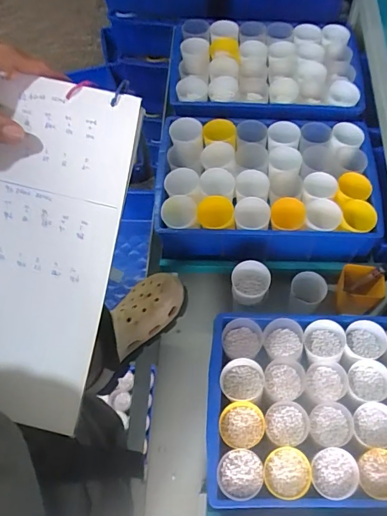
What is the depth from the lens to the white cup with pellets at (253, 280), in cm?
70.8
